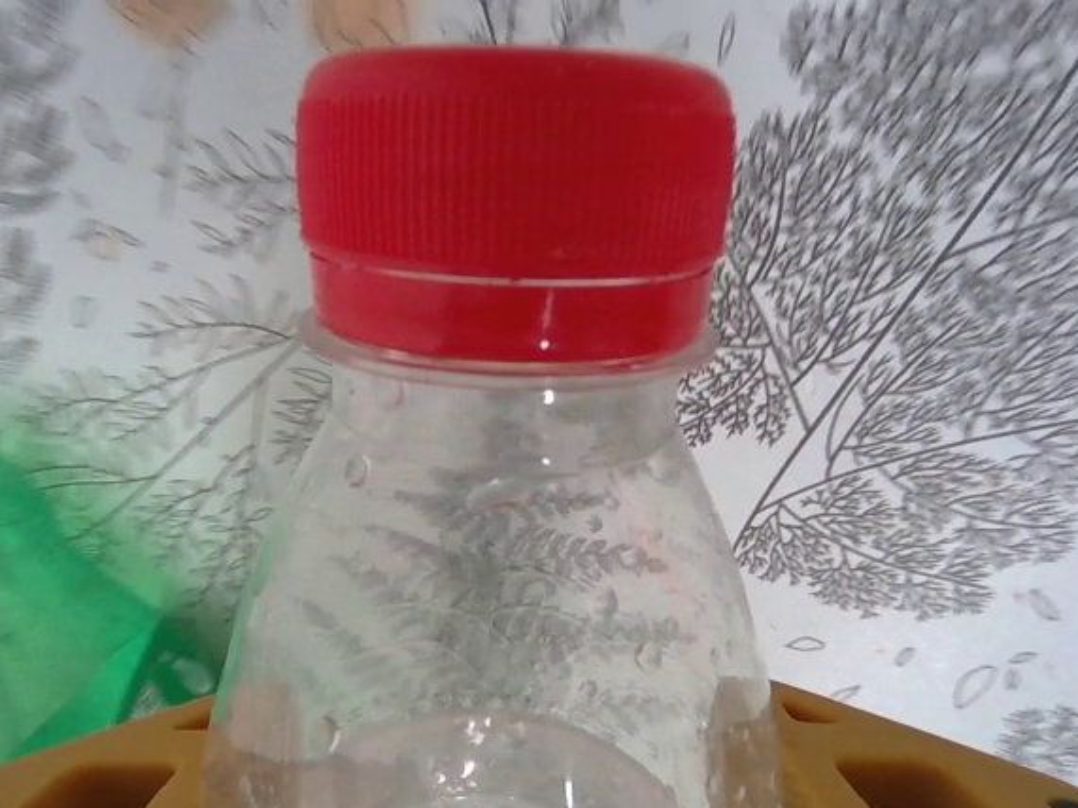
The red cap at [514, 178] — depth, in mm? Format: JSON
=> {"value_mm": 60}
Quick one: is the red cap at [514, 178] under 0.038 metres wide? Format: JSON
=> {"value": true}
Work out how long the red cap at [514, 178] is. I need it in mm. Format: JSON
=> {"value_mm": 41}
